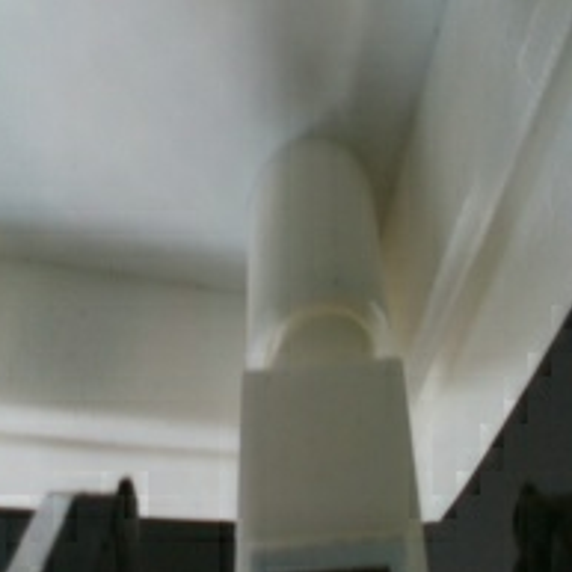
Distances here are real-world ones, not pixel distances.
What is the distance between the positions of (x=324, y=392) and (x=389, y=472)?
14 mm

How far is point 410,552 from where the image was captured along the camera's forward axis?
0.248 feet

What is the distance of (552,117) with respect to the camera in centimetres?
7.5

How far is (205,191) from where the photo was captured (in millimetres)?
117

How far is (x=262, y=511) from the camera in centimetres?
7.9

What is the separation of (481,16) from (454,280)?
0.028 m

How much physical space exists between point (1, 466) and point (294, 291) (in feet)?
0.263

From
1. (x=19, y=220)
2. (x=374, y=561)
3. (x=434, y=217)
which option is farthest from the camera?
(x=19, y=220)

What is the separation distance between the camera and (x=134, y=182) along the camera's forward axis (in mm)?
115

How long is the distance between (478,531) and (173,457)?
0.156 metres

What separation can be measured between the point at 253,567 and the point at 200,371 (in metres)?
0.049

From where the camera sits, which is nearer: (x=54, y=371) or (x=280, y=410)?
(x=280, y=410)

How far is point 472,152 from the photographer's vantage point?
3.36 inches

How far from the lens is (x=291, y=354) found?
0.307 feet

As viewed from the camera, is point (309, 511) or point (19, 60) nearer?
point (309, 511)

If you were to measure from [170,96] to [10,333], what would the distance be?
53 millimetres

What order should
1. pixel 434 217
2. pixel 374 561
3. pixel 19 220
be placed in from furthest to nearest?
pixel 19 220 → pixel 434 217 → pixel 374 561

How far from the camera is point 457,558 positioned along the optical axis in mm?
228

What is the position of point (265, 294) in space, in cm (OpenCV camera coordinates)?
(-0.4, 0.1, 9.9)

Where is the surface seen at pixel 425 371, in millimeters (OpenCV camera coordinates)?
(32, 11, 107)

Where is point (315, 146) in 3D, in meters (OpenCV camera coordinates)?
(0.007, -0.018, 0.108)

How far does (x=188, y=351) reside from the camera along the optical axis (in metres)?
0.123

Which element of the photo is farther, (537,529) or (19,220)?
(19,220)
